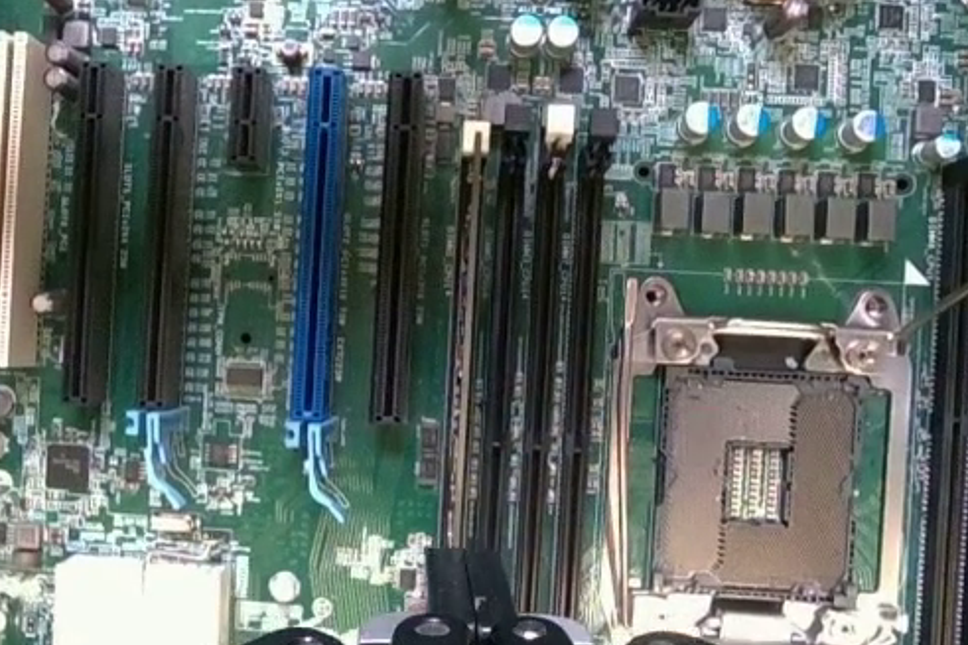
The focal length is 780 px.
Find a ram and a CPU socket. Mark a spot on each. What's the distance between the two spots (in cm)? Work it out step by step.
Ram: pixel (466, 344), depth ≈ 20.3 cm
CPU socket: pixel (756, 464), depth ≈ 20.0 cm
Difference in the image plane ≈ 8.1 cm
Depth difference = 20.3 - 20.0 = 0.3 cm
Distance = √(difference in the image plane² + depth difference²) = √(8.1² + 0.3²) = 8.1 cm
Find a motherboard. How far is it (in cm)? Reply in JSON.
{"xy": [245, 294], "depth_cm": 20.8}
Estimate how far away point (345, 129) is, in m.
0.206
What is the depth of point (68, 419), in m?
0.211
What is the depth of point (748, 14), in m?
0.201
